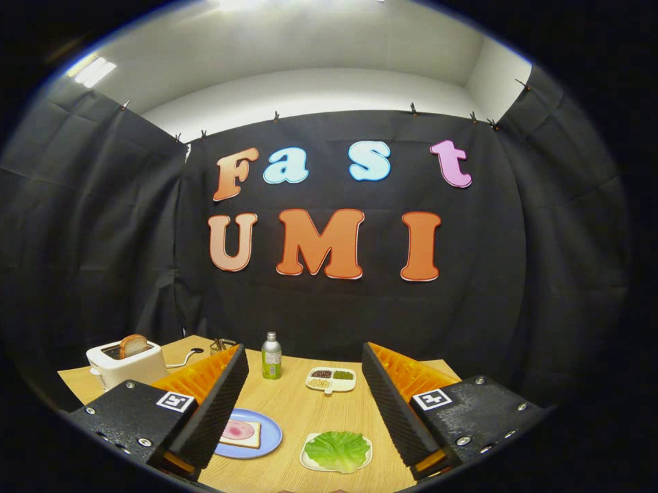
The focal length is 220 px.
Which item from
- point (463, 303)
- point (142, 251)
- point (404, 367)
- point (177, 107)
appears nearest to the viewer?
point (404, 367)

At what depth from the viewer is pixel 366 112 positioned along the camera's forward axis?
0.988 metres

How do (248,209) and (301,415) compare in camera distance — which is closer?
(301,415)

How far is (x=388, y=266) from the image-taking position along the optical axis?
87.9cm

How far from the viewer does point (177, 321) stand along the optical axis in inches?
39.37

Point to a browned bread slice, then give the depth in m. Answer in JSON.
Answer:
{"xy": [133, 345], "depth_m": 0.347}

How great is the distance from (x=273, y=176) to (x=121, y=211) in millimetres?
878

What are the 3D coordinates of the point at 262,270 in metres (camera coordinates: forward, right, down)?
(1.004, -0.306, 0.125)

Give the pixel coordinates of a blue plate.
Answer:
[271,438]

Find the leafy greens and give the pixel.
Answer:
(337,449)

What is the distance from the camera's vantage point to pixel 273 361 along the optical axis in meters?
0.602

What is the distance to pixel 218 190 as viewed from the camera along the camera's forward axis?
1.142 meters

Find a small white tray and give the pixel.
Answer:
(367,457)

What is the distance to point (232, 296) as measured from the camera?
103.6 cm

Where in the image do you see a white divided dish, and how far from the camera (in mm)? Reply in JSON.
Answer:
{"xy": [331, 379], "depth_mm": 606}

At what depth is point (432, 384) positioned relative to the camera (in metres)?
0.080

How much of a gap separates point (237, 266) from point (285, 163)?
638mm

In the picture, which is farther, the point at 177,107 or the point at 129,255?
the point at 177,107

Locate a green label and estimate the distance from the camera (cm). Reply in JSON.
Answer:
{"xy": [271, 356], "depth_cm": 60.3}

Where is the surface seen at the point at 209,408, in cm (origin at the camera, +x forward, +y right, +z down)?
(5.9, -4.8, 7.8)

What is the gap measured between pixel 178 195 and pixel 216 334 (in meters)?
1.060

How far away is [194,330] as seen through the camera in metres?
1.041

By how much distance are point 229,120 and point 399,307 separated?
1.752m
